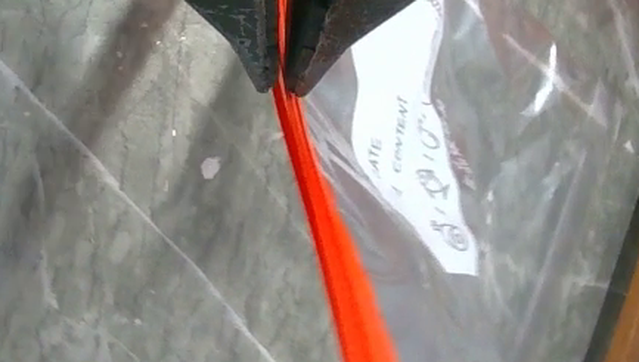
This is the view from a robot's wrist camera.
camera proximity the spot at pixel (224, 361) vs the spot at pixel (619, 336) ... The spot at pixel (224, 361).
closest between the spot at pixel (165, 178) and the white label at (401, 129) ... The spot at pixel (165, 178).
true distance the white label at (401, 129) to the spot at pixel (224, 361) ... 11.6 cm.
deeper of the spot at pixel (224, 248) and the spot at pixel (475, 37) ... The spot at pixel (475, 37).
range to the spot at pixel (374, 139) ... 25.7 cm.
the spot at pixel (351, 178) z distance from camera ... 25.2 cm.
